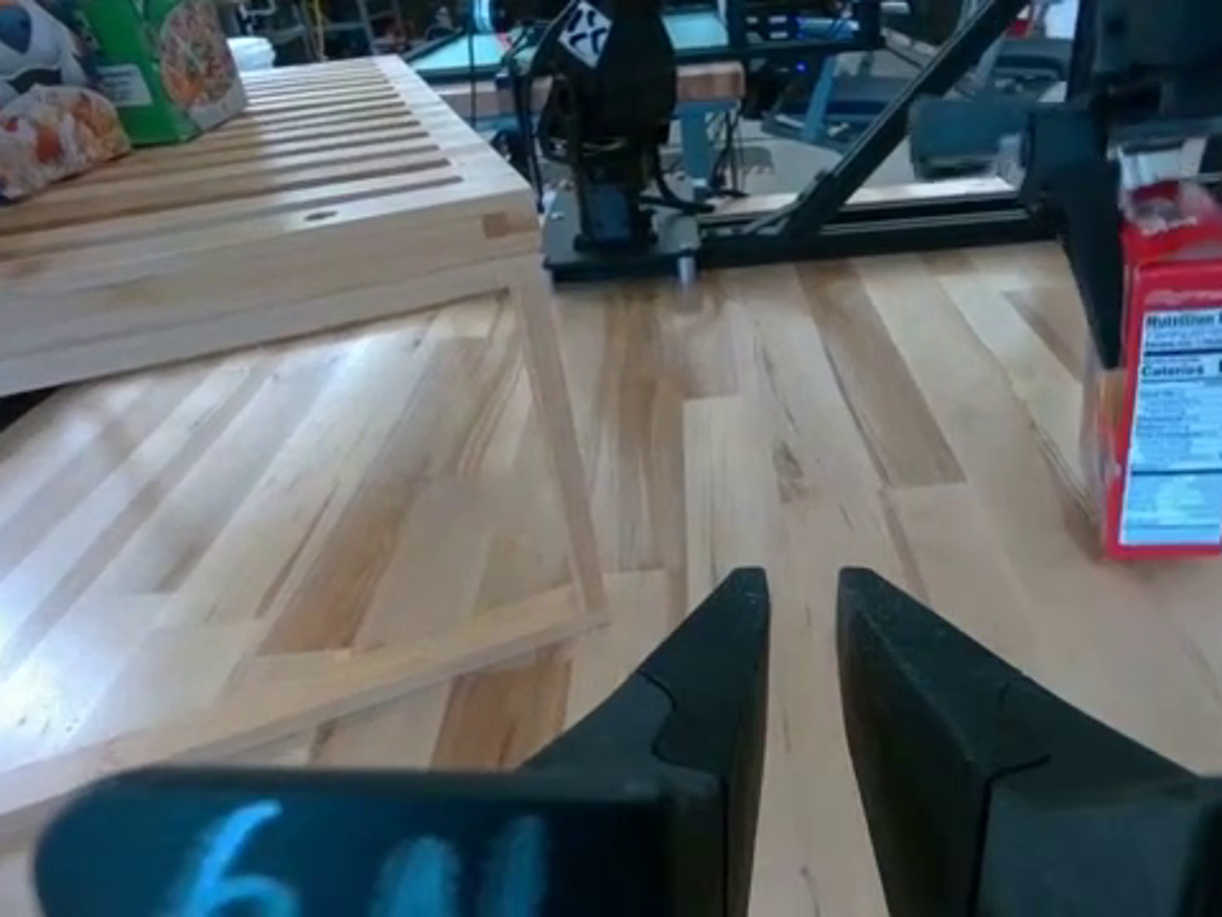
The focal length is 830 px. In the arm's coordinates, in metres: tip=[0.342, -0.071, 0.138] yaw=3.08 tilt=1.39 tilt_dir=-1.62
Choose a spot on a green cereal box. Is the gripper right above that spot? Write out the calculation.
Green cereal box: at (166, 75)
Spot straight below the gripper: below the picture
Error right in the picture ≈ -0.222 m
Error up in the picture ≈ 0.251 m
Picture right, in the arm's axes = (cos(yaw), sin(yaw)) = (cos(3.08), sin(3.08)) = (-0.998, 0.062)
Picture up, in the arm's axes = (-sin(yaw), cos(yaw)) = (-0.062, -0.998)
Move = error right · picture right + error up · picture up = -0.222 · (-0.998, 0.062) + 0.251 · (-0.062, -0.998) = (0.206, -0.264) m
New position = tip + move = (0.342, -0.071) + (0.206, -0.264) = (0.548, -0.335) m
Distance to move = √(0.206² + (-0.264)²) = 0.335 m
Lined up (within 0.02 m)? 0.335 ≥ 0.02, so no
